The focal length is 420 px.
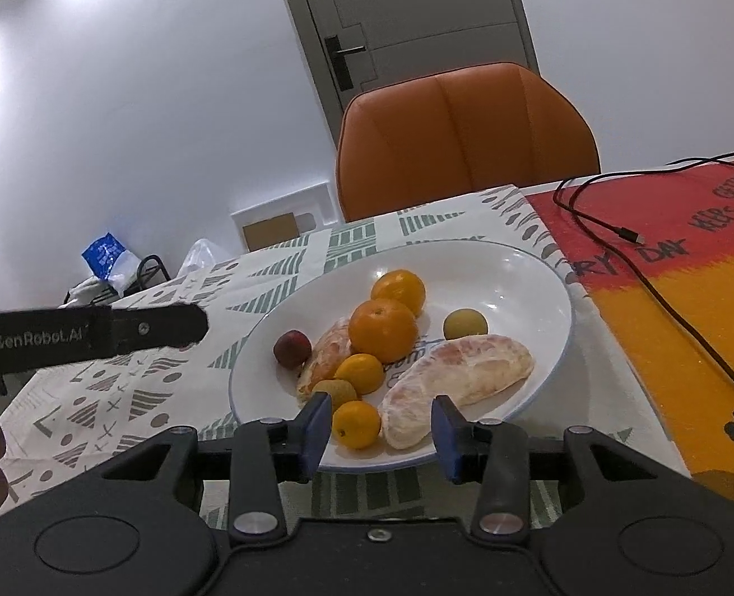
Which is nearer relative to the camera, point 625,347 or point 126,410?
point 625,347

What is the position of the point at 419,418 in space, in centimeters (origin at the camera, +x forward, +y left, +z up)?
(19.6, -2.5, -5.9)

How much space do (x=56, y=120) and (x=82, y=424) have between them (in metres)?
2.01

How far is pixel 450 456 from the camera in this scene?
0.09m

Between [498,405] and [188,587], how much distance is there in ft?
0.58

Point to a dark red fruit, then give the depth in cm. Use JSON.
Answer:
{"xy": [292, 348], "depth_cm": 26.1}

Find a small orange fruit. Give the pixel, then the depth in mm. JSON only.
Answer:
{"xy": [358, 423], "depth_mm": 196}

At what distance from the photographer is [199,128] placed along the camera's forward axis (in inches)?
61.65

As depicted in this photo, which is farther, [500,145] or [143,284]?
[143,284]

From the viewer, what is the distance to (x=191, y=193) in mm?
1710

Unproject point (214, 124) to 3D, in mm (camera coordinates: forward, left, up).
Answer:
(1561, 640, 723)

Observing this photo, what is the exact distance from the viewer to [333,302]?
310 mm

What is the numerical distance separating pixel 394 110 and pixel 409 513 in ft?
2.21

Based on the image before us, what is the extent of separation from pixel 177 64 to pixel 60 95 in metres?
0.70

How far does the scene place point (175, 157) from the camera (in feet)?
5.34

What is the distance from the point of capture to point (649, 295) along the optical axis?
0.24 m

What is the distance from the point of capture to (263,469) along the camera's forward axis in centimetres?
7.3

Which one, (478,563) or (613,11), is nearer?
(478,563)

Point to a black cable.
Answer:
[662,301]

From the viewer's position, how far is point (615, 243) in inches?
12.21

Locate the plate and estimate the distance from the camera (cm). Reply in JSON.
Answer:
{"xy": [536, 280], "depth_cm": 23.6}
